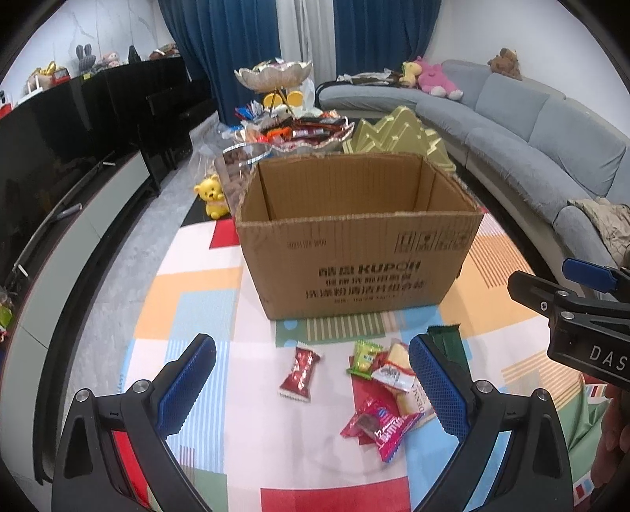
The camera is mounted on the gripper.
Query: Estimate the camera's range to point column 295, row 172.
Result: 29.9 cm
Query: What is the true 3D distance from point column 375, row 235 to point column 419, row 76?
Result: 256.2 cm
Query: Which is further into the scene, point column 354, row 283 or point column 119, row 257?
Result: Point column 119, row 257
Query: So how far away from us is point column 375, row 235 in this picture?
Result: 19.8 cm
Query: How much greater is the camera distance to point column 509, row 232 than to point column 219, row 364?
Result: 66.8 cm
